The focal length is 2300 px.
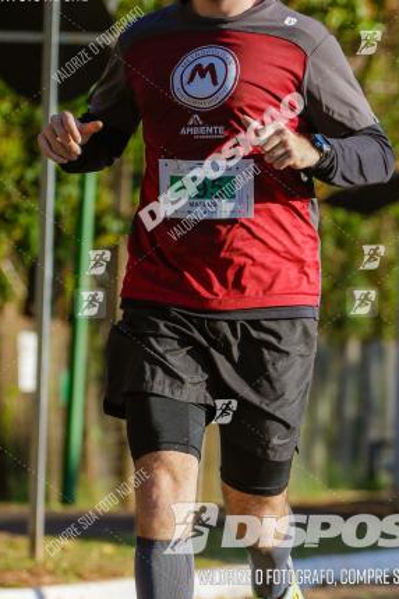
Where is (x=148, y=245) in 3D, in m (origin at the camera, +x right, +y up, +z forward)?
(-0.14, 0.15, 6.17)

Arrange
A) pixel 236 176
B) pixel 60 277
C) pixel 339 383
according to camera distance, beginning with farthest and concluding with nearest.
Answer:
pixel 339 383
pixel 60 277
pixel 236 176

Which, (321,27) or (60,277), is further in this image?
(60,277)

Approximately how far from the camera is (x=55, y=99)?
11.3m

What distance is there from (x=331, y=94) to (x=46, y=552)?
635 cm

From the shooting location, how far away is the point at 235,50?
611 cm

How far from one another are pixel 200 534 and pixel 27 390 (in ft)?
17.2

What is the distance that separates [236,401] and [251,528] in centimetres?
40

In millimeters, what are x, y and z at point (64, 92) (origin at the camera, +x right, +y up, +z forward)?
(-689, 1057, 11764)

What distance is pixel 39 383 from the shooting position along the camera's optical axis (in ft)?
38.3

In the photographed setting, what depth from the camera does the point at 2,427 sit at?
1854 cm

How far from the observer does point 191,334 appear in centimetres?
611

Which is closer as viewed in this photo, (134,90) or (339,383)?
(134,90)

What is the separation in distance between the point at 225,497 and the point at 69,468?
834 centimetres

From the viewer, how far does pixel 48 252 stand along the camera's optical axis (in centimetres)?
1147

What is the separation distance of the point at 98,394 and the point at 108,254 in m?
6.16

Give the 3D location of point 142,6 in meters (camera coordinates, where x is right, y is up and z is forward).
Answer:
(-0.39, 2.02, 15.88)

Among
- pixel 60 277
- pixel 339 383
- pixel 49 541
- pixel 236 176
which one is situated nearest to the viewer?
pixel 236 176

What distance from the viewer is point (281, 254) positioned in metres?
6.16

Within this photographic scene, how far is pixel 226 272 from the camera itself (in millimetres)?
6098

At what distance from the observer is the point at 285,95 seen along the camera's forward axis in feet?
20.2

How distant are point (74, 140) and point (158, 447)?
0.87 metres
